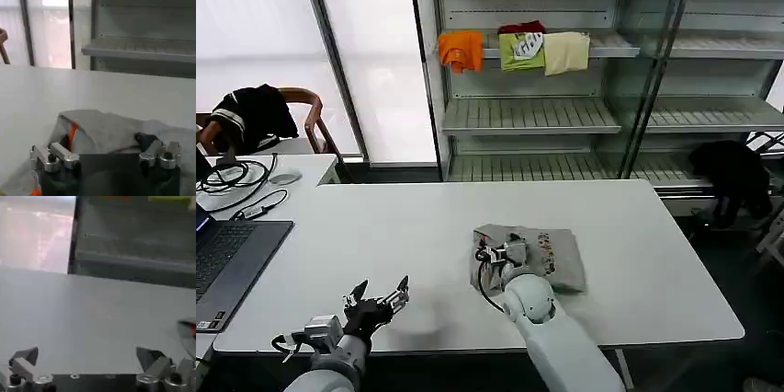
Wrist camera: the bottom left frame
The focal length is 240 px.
Q1. quick q: the spot at x=155, y=271 farther from cam than the spot at x=52, y=329? Answer yes or no.
A1. yes

Q2. Tell me which of the spot at x=191, y=334 and the spot at x=104, y=204 is more distant from the lens.
A2. The spot at x=104, y=204 is farther.

Q3. From the camera, how far is the spot at x=53, y=284?
A3. That's 0.59 m.

Q4. Tell me the distance between the camera and the spot at x=161, y=281.
A4. Looks like 1.66 m.

Q5. Find out if the spot at x=181, y=210 is farther than 0.8 m from the camera
Answer yes or no.
A5. yes

